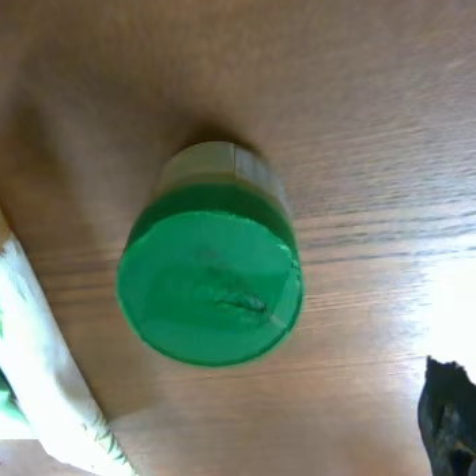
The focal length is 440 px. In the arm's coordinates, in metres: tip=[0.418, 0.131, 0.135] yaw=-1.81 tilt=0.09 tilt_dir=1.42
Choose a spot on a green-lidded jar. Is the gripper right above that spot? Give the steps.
Green-lidded jar: pixel (211, 271)
Going straight down, the gripper lands at: (205, 259)
Gap right in the picture ≈ 0.002 m
Gap up in the picture ≈ -0.005 m
Picture right, in the arm's axes = (cos(yaw), sin(yaw)) = (cos(-1.81), sin(-1.81)) = (-0.237, -0.972)
Picture up, in the arm's axes = (-sin(yaw), cos(yaw)) = (0.972, -0.237)
Move = gap right × picture right + gap up × picture up = 0.002 × (-0.237, -0.972) + (-0.005) × (0.972, -0.237) = (-0.005, -0.001) m
New position = tip + move = (0.418, 0.131) + (-0.005, -0.001) = (0.413, 0.130) m
Length of the move = √((-0.005)² + (-0.001)²) = 0.005 m
Lined up (within 0.02 m)? 0.005 < 0.02, so yes
